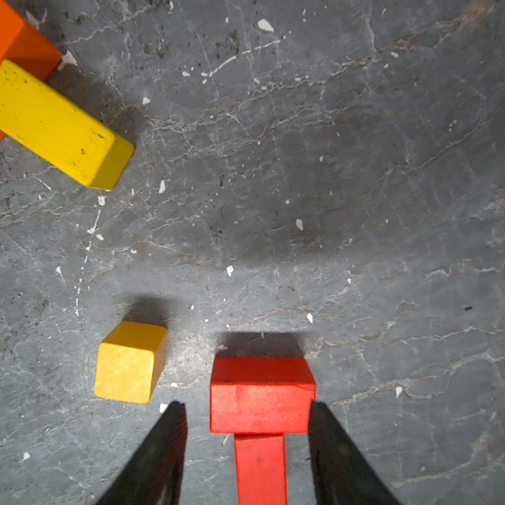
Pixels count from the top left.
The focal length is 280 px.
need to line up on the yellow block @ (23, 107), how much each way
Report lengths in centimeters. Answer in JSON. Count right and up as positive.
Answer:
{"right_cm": -10.9, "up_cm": 8.5}
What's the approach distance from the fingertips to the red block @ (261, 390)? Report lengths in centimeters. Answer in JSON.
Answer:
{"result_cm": 4.7}
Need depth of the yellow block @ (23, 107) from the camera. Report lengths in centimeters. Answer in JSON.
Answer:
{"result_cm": 13.2}
